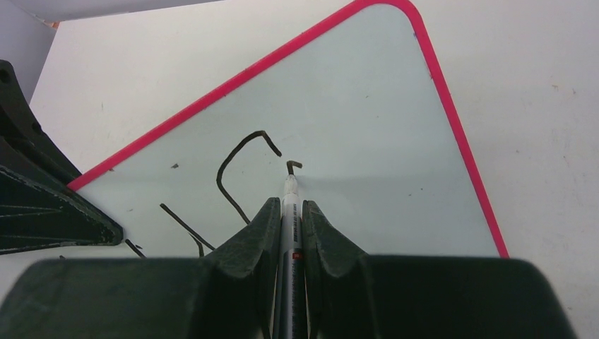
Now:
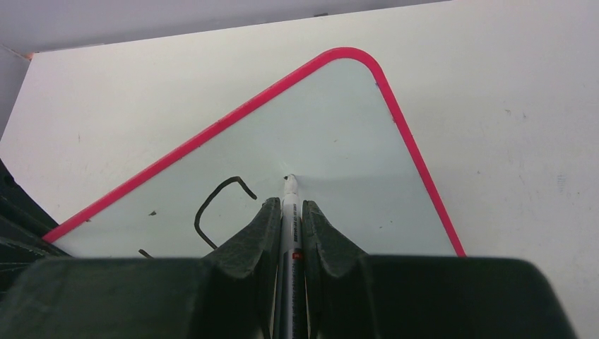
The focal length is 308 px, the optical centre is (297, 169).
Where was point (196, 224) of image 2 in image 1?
[218, 180]
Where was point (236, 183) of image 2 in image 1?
[261, 137]
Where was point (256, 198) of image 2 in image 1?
[280, 155]
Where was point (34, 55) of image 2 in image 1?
[60, 23]
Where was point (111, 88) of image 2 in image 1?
[134, 57]
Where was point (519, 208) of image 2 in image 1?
[561, 191]
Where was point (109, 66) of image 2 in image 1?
[132, 34]
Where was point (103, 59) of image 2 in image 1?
[126, 28]
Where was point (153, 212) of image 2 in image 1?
[175, 165]
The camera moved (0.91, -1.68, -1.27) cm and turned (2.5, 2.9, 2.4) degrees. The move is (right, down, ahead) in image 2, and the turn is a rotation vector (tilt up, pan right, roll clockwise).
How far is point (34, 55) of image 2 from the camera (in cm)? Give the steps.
In image 1: (60, 23)
Lens distortion: small
Corrected for the turn = (60, 23) rotated by (-2.5, -2.9, -2.4) degrees = (33, 44)
Shift in y = 44 - 55 = -11 px
Pixels from centre = 44 - 169 = -125 px
Depth = (focal length * move down - pixels from centre * move ahead) / shift = (308 * (-1.68) - (-125) * (-1.27)) / (-11) = (-517.44 - 158.75) / (-11) = -676.19 / (-11) = 61.5 cm
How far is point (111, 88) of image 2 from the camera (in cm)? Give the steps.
In image 1: (134, 57)
Lens distortion: small
Corrected for the turn = (134, 57) rotated by (-2.5, -2.9, -2.4) degrees = (112, 76)
Shift in y = 76 - 88 = -12 px
Pixels from centre = 76 - 169 = -93 px
Depth = (focal length * move down - pixels from centre * move ahead) / shift = (308 * (-1.68) - (-93) * (-1.27)) / (-12) = (-517.44 - 118.11) / (-12) = -635.55 / (-12) = 53.0 cm
